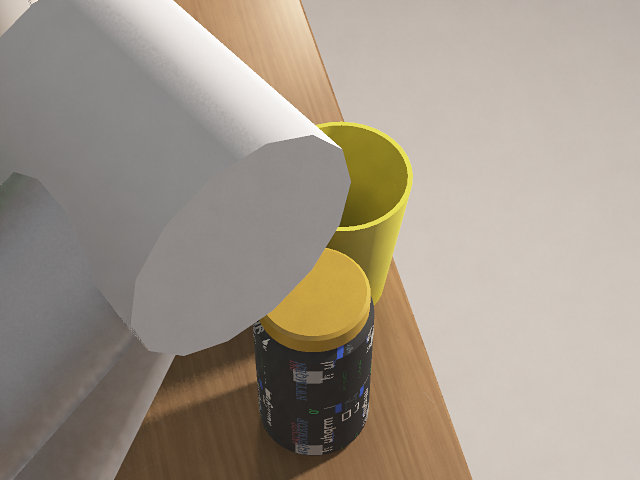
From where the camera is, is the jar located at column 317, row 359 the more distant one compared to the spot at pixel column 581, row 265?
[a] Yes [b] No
b
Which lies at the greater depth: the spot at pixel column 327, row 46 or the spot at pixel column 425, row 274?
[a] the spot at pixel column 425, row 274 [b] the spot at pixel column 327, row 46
b
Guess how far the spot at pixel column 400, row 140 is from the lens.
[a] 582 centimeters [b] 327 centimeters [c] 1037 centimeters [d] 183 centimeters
d
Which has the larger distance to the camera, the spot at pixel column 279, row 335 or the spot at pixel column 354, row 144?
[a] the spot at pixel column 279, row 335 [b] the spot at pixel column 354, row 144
b
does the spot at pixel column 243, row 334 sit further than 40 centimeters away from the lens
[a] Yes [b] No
a
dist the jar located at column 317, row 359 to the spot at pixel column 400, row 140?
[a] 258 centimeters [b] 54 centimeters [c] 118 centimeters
c
